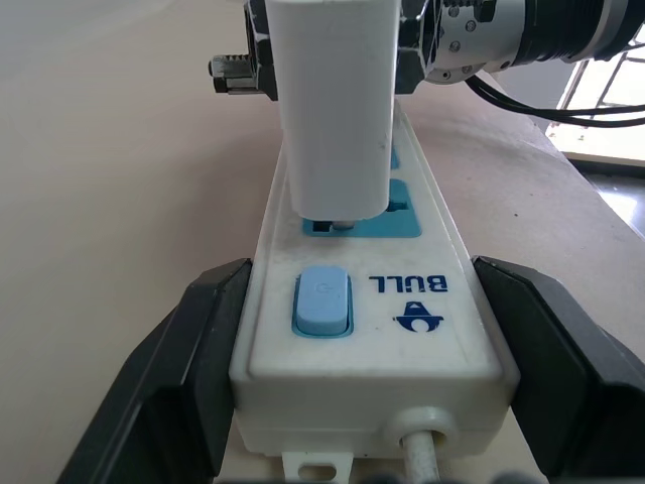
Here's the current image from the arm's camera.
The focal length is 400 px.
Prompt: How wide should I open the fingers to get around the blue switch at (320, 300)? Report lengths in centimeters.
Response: 1.2 cm

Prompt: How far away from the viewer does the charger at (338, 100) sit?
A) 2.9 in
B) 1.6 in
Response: A

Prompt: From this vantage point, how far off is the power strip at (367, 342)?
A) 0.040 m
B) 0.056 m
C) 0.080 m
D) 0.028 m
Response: C

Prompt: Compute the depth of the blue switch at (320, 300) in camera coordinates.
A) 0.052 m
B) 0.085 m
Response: B

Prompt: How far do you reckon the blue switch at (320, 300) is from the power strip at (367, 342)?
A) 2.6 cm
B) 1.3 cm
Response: B

